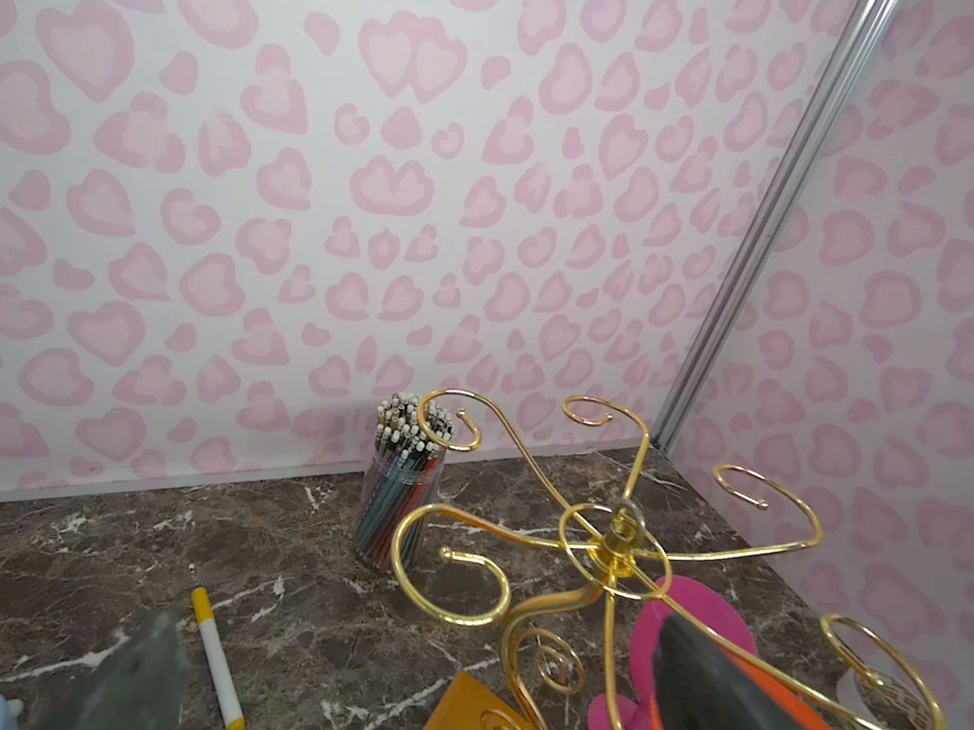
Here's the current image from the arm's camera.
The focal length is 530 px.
Determine the axial distance between the fingertips and the gold rack at <607, 555>.
[A] 5 inches
[B] 3 inches
A

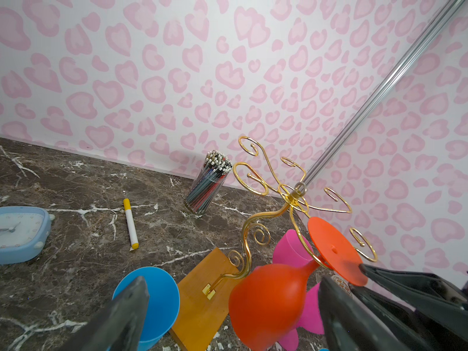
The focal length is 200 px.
Determine the axial distance between the fingertips and the little blue-white gadget at <7, 237>.
[A] 8 inches
[B] 3 inches
[C] 12 inches
[D] 5 inches
A

